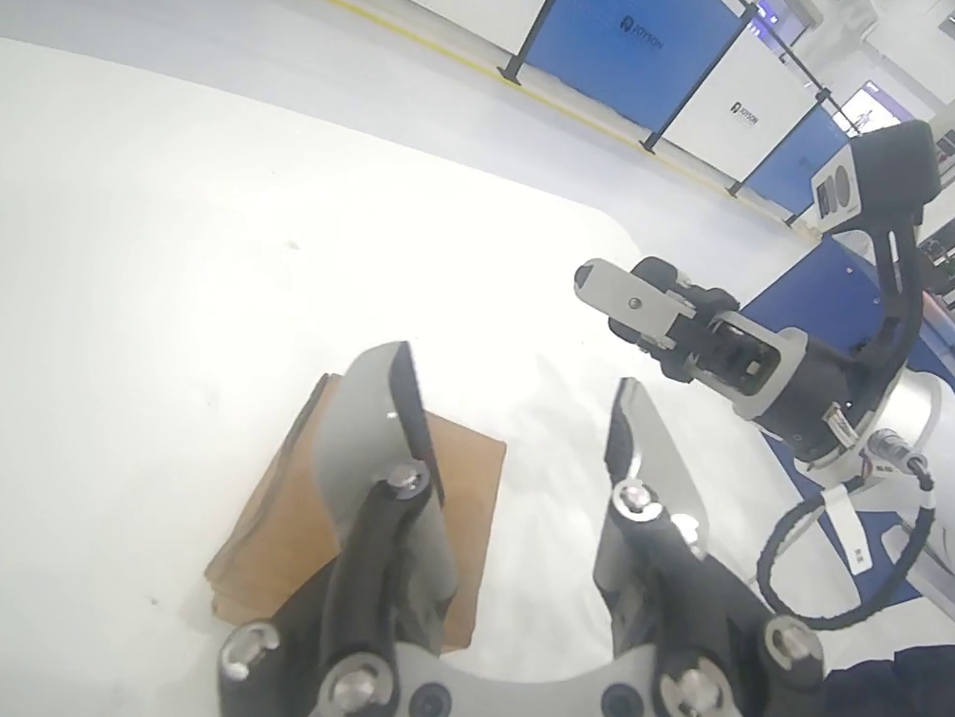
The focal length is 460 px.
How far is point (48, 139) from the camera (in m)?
0.25
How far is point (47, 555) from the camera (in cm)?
16.0
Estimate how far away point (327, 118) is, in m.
1.61
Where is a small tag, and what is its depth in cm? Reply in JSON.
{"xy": [839, 508], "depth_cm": 19.1}
